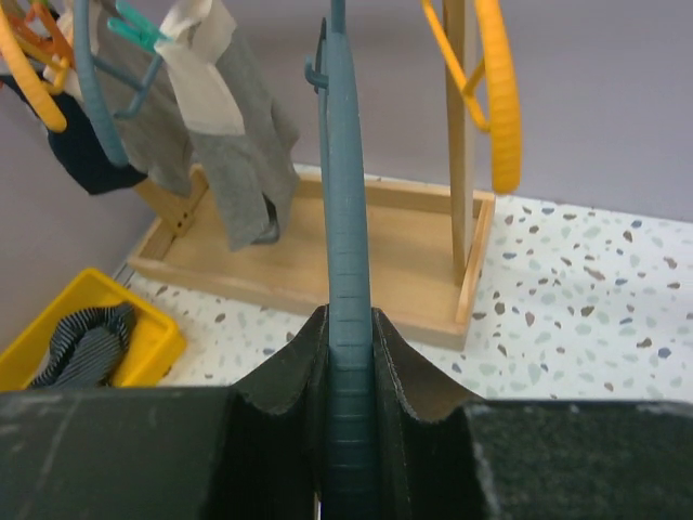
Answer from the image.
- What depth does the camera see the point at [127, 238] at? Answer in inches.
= 33.4
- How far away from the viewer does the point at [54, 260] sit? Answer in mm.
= 729
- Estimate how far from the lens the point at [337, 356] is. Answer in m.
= 0.112
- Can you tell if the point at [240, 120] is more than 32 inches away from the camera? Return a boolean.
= false
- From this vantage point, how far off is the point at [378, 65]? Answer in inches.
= 23.2
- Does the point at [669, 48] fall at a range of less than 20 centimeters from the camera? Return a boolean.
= false
